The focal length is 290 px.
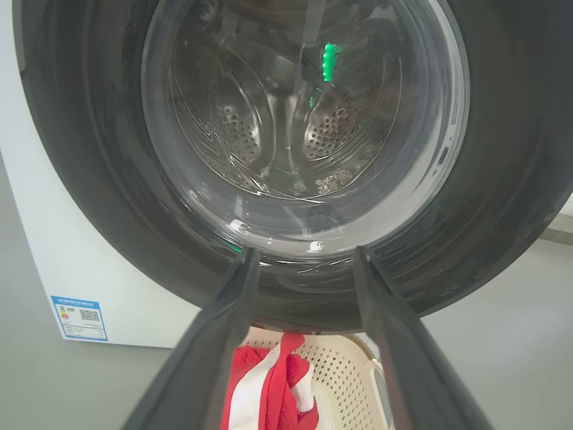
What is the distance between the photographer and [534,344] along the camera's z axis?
798mm

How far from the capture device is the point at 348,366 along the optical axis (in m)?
0.520

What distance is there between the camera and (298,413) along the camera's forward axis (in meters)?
0.392

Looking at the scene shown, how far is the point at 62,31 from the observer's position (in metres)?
0.247

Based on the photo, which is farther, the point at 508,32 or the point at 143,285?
the point at 143,285

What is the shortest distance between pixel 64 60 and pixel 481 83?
387 mm

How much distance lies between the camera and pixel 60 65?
26.1 centimetres

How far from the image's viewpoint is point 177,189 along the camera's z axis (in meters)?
0.365

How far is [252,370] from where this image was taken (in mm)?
395

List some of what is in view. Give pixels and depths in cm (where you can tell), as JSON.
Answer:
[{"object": "door", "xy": [520, 149]}, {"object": "clothes", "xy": [269, 395], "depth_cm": 36.8}]

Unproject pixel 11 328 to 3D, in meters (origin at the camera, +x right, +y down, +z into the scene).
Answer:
(-0.487, 0.201, 0.528)

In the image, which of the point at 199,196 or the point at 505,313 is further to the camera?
the point at 505,313

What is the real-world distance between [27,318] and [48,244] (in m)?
0.247

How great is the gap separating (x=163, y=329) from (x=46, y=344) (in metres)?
0.203

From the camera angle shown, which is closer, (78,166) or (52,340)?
(78,166)

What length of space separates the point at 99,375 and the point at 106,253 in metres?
0.238

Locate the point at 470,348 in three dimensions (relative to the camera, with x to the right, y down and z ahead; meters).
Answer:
(0.484, 0.353, 0.742)

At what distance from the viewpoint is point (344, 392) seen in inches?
20.43
